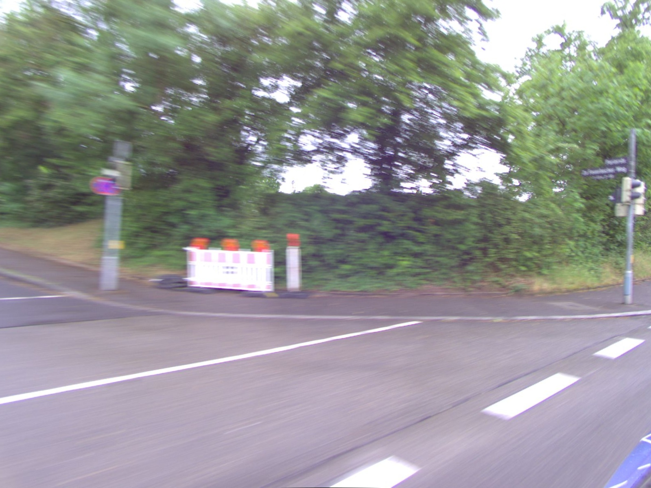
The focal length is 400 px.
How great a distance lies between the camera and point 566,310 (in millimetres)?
8638

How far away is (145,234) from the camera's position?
12.8 meters

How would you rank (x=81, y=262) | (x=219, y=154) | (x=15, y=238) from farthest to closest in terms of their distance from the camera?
(x=15, y=238), (x=81, y=262), (x=219, y=154)

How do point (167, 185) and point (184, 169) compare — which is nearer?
point (184, 169)

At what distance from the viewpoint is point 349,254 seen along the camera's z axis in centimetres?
1091

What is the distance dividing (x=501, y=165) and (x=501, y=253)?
291 cm

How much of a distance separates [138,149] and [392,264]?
8.51 metres

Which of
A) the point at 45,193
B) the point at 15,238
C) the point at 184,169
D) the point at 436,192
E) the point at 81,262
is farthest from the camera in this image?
the point at 45,193

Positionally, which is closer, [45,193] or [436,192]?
[436,192]

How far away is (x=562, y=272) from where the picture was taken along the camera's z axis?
1161 centimetres

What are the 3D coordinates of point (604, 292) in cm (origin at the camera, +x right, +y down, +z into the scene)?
(779, 131, 1118)

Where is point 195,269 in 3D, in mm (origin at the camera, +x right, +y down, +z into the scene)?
(-3715, 700, 11643)

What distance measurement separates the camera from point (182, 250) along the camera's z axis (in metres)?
12.5

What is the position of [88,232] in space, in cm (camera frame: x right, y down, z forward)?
(-934, -44, 1604)

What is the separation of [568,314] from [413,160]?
579cm

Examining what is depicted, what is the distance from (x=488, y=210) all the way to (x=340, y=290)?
436cm

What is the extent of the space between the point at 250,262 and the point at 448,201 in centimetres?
527

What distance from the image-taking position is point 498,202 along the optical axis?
1064 centimetres

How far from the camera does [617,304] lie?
9.53 metres

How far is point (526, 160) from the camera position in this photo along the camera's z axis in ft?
34.3

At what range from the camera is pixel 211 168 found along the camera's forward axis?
512 inches

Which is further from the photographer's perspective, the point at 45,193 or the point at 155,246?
the point at 45,193

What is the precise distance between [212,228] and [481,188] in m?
7.37
